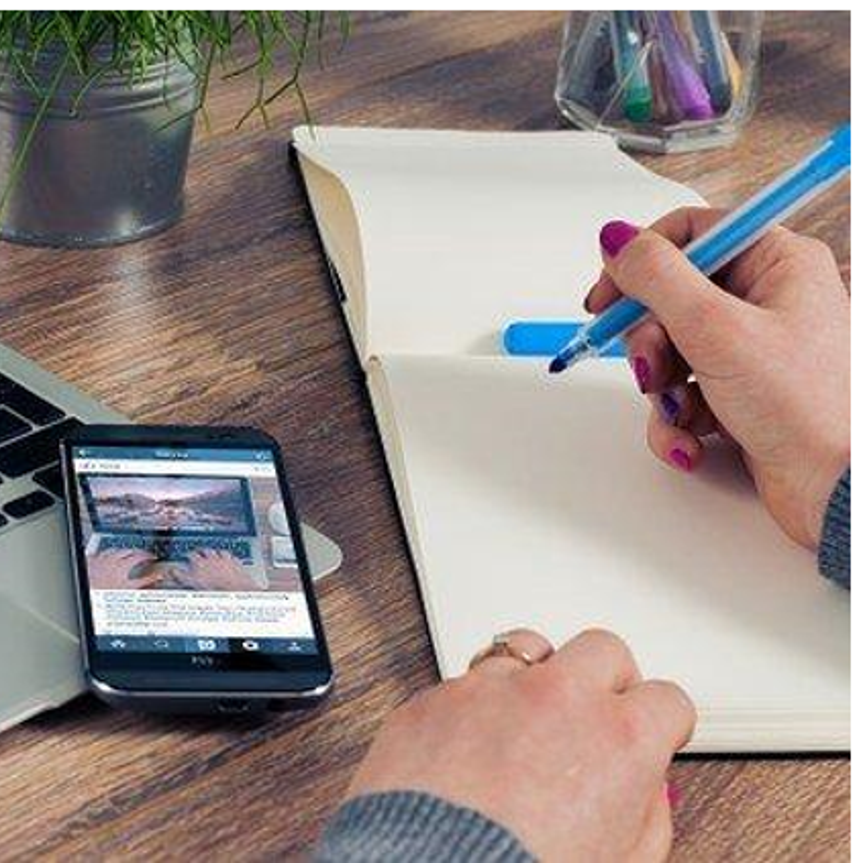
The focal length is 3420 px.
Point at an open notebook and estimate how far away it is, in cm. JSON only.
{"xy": [560, 441], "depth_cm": 131.9}
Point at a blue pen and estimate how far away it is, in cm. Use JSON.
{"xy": [723, 241], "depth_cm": 131.4}
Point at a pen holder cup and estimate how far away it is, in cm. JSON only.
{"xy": [662, 76], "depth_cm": 162.9}
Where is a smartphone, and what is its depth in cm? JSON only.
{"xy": [190, 572], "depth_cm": 119.6}
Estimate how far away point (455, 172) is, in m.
1.529
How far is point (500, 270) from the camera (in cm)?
144.3
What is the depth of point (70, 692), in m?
1.160
